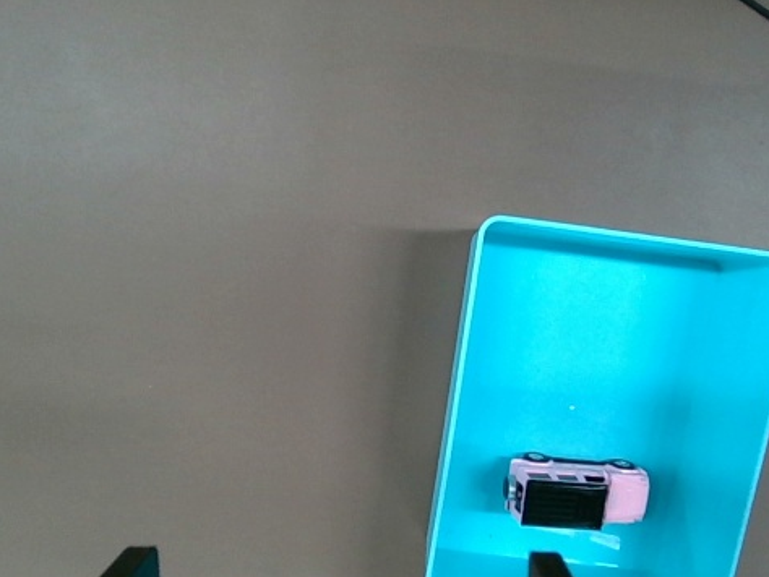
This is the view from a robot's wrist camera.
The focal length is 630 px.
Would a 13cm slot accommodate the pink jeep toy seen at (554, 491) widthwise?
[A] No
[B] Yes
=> B
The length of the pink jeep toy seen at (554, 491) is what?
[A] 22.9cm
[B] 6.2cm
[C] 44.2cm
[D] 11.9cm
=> D
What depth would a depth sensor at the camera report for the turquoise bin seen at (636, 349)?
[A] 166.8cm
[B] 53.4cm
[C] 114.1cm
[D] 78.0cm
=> B
